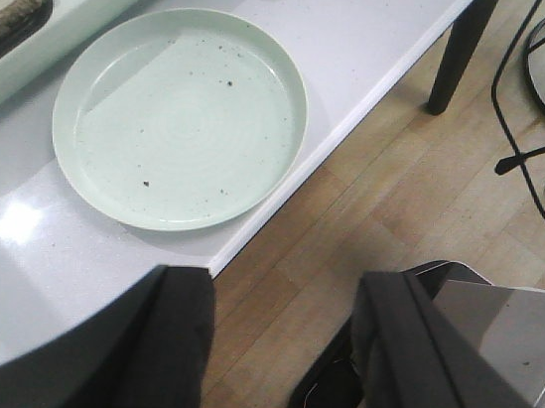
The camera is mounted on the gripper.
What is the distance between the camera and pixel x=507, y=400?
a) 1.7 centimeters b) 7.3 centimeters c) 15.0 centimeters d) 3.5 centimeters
b
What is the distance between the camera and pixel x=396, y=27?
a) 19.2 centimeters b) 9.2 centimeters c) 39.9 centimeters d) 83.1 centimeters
c
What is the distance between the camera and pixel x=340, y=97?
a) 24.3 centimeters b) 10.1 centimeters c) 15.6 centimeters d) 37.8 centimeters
d
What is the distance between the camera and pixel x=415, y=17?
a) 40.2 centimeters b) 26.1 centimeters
a
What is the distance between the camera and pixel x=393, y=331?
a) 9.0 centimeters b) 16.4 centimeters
a
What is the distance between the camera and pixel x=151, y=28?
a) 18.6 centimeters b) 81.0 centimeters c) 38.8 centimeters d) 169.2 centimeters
c
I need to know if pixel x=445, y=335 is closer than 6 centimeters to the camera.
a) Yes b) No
b
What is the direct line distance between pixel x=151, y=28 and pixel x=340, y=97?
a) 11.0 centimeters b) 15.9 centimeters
b
